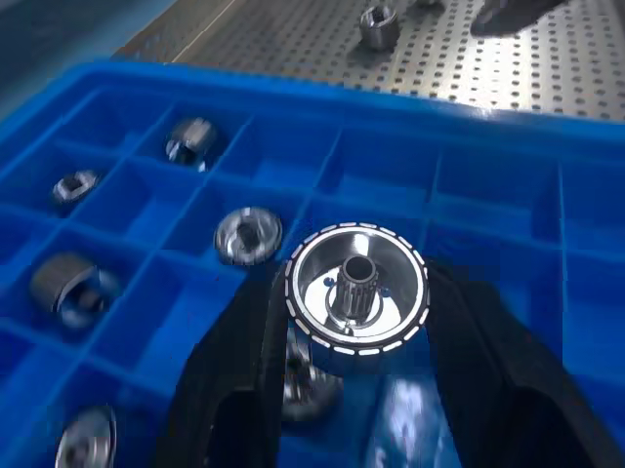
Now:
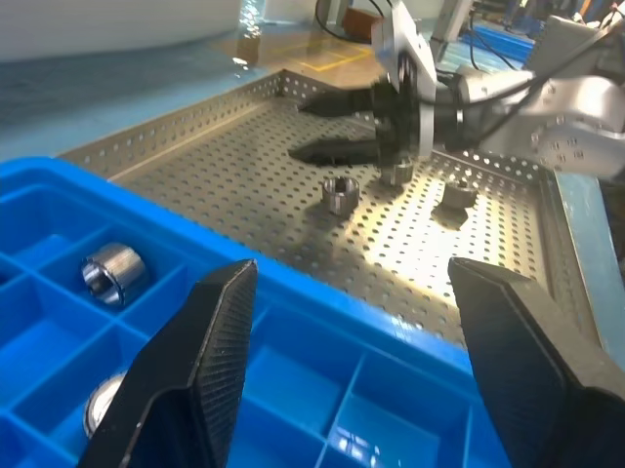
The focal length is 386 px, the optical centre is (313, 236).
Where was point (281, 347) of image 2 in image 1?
[362, 170]
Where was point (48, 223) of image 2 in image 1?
[119, 125]
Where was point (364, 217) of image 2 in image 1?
[410, 45]
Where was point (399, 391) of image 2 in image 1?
[485, 175]
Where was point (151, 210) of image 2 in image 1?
[205, 75]
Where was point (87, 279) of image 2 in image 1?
[171, 156]
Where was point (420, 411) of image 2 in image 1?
[509, 190]
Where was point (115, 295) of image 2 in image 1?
[201, 165]
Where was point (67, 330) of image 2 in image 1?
[173, 202]
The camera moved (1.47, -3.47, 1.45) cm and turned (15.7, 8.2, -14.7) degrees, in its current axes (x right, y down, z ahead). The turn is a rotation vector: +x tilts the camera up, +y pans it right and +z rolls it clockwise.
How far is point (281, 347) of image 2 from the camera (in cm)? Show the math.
Same point in image 1: (362, 170)
Lens distortion: small
Without the rotation = (362, 170) rotated by (-15.7, -8.2, 14.7) degrees = (308, 283)
Shift in y = 283 - 347 = -64 px
Pixels from centre = 283 - 236 = 47 px
Depth = (focal length · move down - pixels from centre · move ahead) / shift = (386 · (-3.47) - 47 · 1.45) / (-64) = (-1339.42 - 68.15) / (-64) = -1407.57 / (-64) = 22.0 cm
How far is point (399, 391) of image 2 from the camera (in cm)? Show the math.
Same point in image 1: (485, 175)
Lens distortion: small
Without the rotation = (485, 175) rotated by (-15.7, -8.2, 14.7) degrees = (420, 318)
Shift in y = 318 - 391 = -73 px
Pixels from centre = 318 - 236 = 82 px
Depth = (focal length · move down - pixels from centre · move ahead) / shift = (386 · (-3.47) - 82 · 1.45) / (-73) = (-1339.42 - 118.9) / (-73) = -1458.32 / (-73) = 20.0 cm
